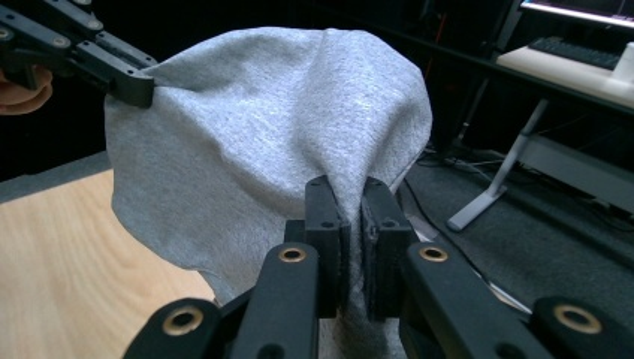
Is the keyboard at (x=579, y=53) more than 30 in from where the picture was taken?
Yes.

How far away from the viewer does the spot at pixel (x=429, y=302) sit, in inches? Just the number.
2.5

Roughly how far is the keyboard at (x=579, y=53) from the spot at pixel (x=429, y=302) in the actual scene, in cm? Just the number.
149.9

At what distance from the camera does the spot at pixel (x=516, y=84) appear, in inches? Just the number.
36.5

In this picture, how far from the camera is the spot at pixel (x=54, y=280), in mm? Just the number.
383

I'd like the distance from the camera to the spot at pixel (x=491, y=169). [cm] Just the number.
187.9

